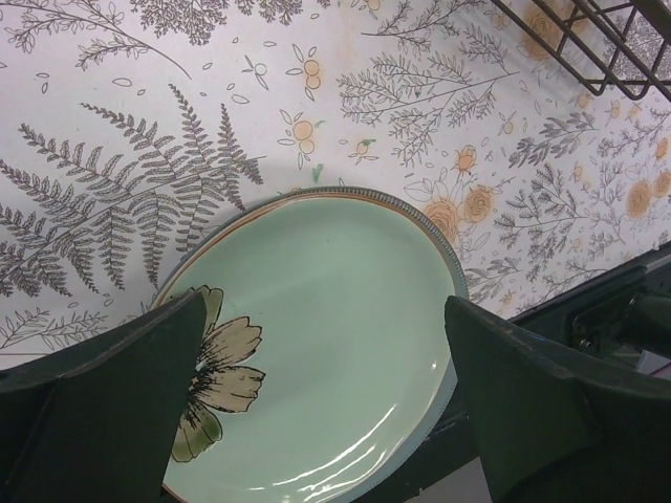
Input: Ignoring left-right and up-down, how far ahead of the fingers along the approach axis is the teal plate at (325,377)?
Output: 0.024 m
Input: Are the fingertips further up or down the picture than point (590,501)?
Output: Up
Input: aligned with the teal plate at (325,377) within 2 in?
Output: Nope
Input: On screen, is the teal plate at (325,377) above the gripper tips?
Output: Nope
